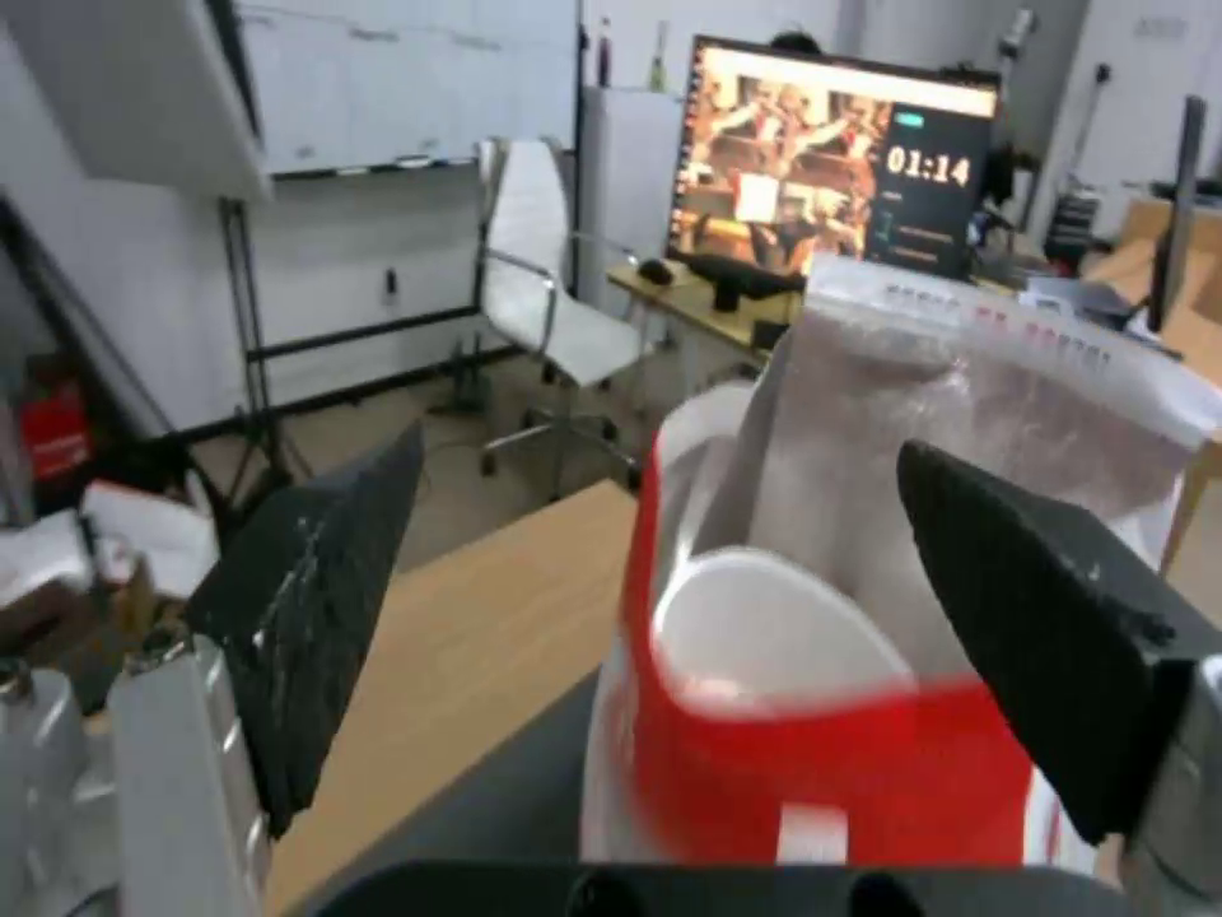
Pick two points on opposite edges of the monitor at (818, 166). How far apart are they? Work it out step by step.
Real size: about 61.3 cm
Edge pixels: (680, 148), (978, 188)
Apparent size = sqrt((978 - 680)^2 + (188 - 148)^2) = 301 px
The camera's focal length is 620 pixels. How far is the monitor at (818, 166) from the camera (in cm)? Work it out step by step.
Distance from the camera = focal length * real size / apparent size = 620 * 61.3 / 301 = 126.3 cm
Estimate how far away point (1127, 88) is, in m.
4.29
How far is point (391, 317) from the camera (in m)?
2.95
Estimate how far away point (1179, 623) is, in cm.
7.6
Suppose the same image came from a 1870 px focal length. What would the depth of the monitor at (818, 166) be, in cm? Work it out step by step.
Distance from the camera = focal length * real size / apparent size = 1870 * 61.3 / 301 = 380.8 cm
